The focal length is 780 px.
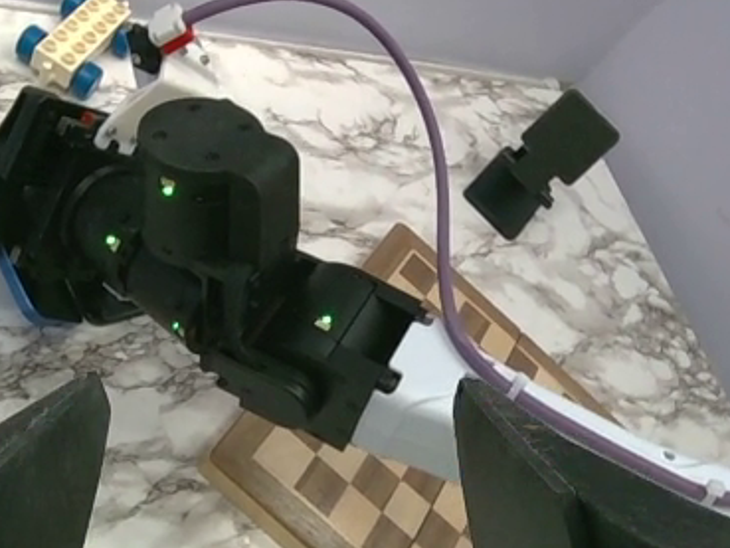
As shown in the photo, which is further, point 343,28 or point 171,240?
point 343,28

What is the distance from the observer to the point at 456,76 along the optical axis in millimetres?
888

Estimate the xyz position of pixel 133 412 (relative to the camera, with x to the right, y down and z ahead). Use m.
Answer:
(-0.149, 0.089, 0.487)

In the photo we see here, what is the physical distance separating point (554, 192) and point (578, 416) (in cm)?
54.0

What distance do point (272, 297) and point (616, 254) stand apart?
1.994ft

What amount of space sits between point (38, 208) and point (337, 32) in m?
0.450

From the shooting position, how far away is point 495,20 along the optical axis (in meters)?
0.864

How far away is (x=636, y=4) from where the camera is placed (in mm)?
924

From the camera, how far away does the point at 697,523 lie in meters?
0.083

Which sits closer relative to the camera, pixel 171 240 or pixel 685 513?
pixel 685 513

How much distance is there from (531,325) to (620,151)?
355 millimetres

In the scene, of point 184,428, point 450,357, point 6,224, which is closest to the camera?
point 450,357

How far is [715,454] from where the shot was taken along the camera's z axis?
786mm

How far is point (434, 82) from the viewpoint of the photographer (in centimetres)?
85.9

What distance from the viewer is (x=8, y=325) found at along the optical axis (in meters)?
0.472

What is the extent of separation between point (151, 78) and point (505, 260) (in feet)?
1.448

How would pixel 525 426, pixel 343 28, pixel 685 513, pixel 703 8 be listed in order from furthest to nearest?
pixel 703 8 → pixel 343 28 → pixel 525 426 → pixel 685 513

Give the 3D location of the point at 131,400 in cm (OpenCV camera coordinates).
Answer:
(-15.1, 8.2, 49.0)

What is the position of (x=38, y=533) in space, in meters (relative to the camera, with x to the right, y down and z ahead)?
(-0.048, 0.038, 0.108)

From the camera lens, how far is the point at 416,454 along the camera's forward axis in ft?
1.208

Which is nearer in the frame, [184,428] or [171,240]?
[171,240]

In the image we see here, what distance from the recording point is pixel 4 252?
423 millimetres

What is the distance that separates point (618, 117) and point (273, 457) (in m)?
0.690
